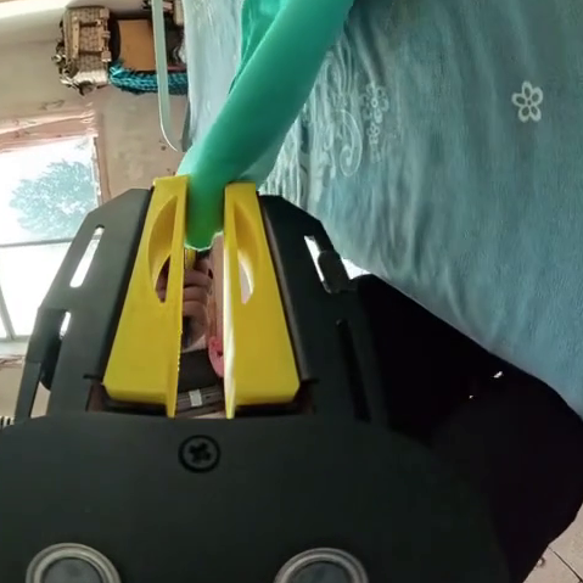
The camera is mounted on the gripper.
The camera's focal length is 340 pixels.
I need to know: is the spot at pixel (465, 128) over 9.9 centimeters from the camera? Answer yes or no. Yes
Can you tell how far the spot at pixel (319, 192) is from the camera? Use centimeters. That's 42 centimeters.
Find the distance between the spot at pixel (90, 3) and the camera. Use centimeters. It's about 146 centimeters away.
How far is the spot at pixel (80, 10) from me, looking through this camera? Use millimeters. 1451 millimeters, roughly.
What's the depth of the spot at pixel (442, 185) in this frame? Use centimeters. I'd estimate 25 centimeters.
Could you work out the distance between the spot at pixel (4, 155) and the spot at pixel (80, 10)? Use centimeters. I get 191 centimeters.
